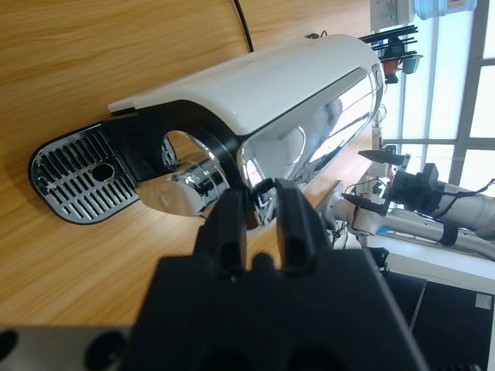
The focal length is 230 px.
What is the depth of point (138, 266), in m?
0.298
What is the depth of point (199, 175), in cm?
12.6
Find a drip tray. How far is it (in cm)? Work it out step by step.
Position in the image: (80, 177)
Edge pixels: (57, 139), (105, 219)
Size in the image = sqrt((105 - 57)^2 + (219 - 139)^2) = 93 px
True size: about 8.4 cm
Depth = focal length * true size / size in the image = 230 * 8.4 / 93 = 20.8 cm
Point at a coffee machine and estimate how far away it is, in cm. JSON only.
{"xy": [271, 114], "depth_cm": 12.0}
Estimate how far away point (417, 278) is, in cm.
85.7
